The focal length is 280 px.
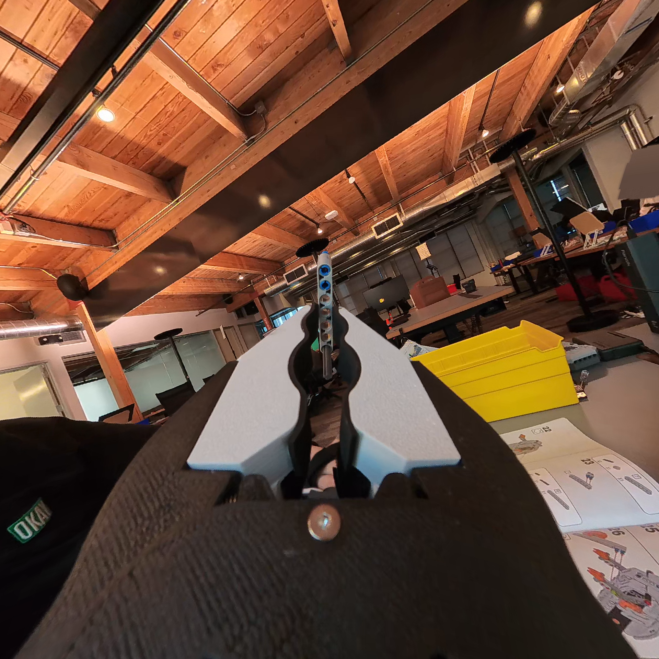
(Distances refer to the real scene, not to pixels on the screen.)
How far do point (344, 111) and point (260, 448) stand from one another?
11.129 ft

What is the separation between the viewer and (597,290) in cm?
332.8

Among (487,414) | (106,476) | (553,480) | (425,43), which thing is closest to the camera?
(553,480)

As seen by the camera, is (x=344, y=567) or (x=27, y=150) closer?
(x=344, y=567)

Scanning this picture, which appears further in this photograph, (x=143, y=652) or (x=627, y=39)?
(x=627, y=39)

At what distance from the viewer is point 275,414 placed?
7.5cm

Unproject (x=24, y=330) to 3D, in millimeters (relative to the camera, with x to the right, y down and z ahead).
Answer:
(-4237, 12, 3841)

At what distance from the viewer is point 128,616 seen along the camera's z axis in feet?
0.131

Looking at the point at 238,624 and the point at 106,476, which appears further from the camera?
the point at 106,476

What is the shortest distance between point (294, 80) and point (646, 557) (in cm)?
377.0

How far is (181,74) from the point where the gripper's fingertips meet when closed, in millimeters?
3030

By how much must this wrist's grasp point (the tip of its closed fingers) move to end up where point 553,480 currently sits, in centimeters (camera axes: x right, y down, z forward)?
(22.0, 16.1, 11.7)

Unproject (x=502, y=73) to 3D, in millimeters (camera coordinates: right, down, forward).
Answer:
(2544, -3772, 4070)

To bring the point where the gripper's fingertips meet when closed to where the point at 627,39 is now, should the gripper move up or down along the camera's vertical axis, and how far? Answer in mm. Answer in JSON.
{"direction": "up", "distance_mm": 3229}

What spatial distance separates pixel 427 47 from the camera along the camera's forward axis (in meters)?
2.373

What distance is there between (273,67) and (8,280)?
4245 mm

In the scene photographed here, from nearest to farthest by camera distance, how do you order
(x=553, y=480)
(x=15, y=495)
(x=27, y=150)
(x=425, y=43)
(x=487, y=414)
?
(x=553, y=480), (x=15, y=495), (x=487, y=414), (x=27, y=150), (x=425, y=43)

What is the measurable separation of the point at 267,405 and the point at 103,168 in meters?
3.782

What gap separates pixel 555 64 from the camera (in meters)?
3.737

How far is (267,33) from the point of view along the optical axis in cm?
233.2

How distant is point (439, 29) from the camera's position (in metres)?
2.322

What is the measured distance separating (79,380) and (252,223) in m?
4.375

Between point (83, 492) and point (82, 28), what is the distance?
299.6 centimetres

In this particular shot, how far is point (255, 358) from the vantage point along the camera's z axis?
0.096 metres

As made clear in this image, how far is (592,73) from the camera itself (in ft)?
11.624

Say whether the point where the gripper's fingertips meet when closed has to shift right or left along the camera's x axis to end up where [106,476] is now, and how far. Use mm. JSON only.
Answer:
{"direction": "left", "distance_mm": 295}

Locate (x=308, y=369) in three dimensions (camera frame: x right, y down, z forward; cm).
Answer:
(-0.9, 1.6, 11.0)
